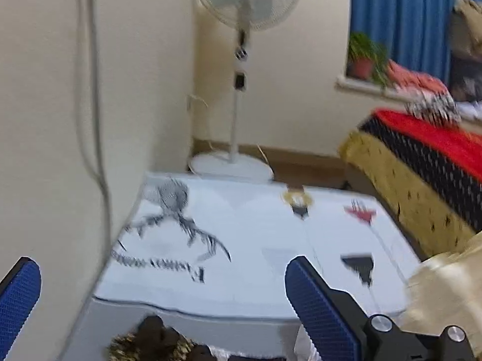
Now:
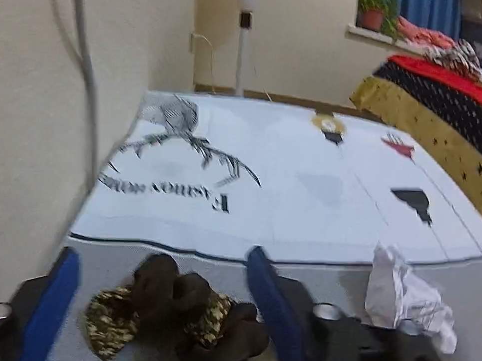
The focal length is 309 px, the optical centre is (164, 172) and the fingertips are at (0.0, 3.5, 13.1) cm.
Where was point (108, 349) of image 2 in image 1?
out of view
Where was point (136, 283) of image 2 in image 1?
[138, 332]
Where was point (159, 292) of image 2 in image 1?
[151, 337]
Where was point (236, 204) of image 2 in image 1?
[210, 276]
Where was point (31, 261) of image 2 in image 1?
[67, 320]
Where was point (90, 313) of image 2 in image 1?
[111, 348]
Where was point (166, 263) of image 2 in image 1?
[155, 319]
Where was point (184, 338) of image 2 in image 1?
out of view
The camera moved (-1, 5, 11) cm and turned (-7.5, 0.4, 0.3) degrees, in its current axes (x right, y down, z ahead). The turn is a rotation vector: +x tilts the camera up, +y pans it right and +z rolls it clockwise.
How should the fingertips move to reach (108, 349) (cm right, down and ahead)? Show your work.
In image 1: out of view, so can't triangulate
Estimated depth ≈ 14.0 cm
Right of the camera ≈ -3.0 cm
Down from the camera ≈ 9.2 cm
Offset = (right, down, depth) − fingertips = (-3.0, 9.2, 14.0) − (0.0, 3.5, 13.1) = (-3.0, 5.7, 0.9) cm
Would the fingertips close on that exact spot? no
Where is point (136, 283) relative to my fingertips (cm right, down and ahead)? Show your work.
In image 1: (138, 332)
Lens distortion: too large to triangulate
Estimated depth ≈ 14.7 cm
Right of the camera ≈ -1.4 cm
Down from the camera ≈ 5.6 cm
Offset = (right, down, depth) − fingertips = (-1.4, 5.6, 14.7) − (0.0, 3.5, 13.1) = (-1.4, 2.1, 1.6) cm
Would the fingertips close on that exact spot? no
